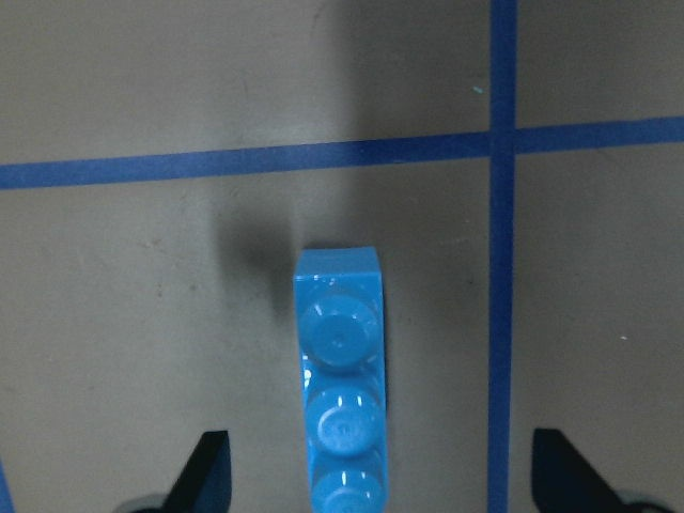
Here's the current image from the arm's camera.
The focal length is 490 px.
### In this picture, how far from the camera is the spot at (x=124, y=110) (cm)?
That's 17.7 centimetres.

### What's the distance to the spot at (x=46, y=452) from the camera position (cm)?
Close to 21.7 centimetres.

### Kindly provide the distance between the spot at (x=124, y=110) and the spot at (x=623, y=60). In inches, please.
Just about 7.0 inches.

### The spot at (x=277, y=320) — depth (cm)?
The spot at (x=277, y=320) sits about 20.1 centimetres away.

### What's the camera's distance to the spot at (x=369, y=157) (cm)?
Approximately 18.3 centimetres.

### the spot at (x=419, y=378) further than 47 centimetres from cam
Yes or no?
no

